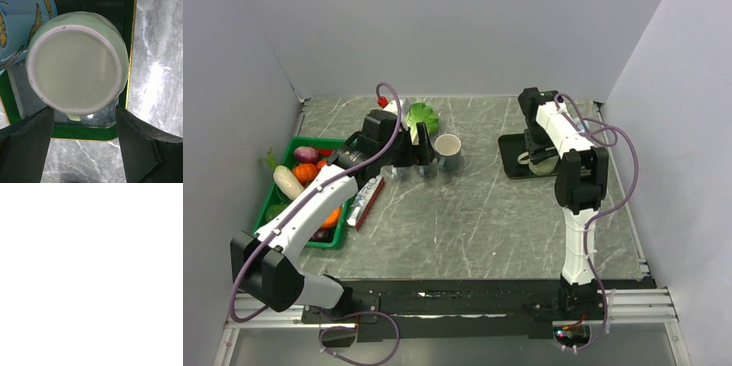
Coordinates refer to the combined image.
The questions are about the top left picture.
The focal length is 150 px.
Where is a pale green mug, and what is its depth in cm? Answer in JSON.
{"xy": [76, 64], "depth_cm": 10.4}
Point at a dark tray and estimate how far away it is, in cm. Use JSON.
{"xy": [79, 131], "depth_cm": 24.5}
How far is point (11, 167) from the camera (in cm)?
7.0
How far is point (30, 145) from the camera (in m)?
0.091
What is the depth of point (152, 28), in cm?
17.5
